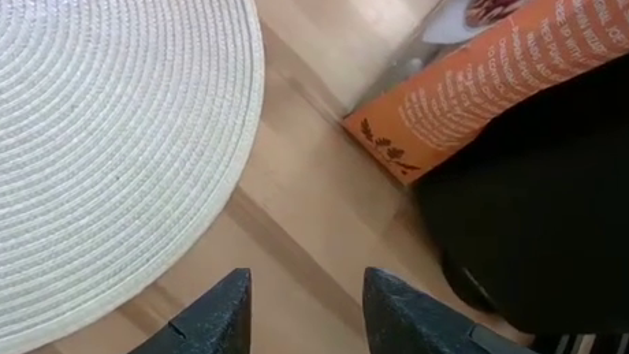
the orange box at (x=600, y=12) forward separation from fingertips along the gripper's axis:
7.1 centimeters
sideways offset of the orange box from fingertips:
10.2 centimeters right
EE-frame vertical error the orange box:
6.8 centimeters up
